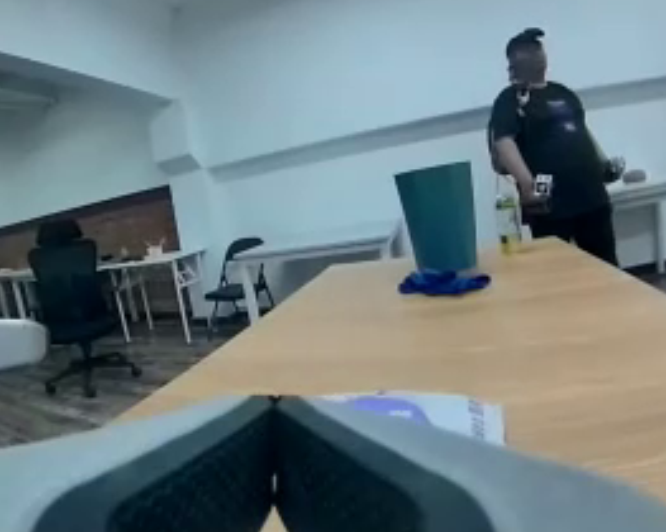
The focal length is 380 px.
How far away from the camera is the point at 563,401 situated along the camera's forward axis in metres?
0.374

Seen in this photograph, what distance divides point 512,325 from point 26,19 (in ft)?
8.624

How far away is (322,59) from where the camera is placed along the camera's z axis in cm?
274.7

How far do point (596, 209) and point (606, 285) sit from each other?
1.340 m

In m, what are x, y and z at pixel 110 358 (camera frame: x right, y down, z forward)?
(-1.579, 0.715, 2.481)

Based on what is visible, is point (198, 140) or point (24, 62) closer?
point (24, 62)

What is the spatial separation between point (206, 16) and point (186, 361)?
2919 millimetres

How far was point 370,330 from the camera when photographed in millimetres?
703

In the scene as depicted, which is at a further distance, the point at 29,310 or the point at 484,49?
the point at 29,310

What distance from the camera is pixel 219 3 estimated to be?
2.760 metres

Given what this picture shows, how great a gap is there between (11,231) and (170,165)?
2657 mm

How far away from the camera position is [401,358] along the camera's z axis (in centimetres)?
56.3

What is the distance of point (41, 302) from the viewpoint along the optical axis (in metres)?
2.156

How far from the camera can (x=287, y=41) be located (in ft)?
9.043

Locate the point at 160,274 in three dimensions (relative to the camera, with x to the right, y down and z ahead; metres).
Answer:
(-1.626, 0.117, 3.413)

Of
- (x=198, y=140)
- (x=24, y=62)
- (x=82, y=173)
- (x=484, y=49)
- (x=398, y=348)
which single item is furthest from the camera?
(x=82, y=173)

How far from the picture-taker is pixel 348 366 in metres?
0.568
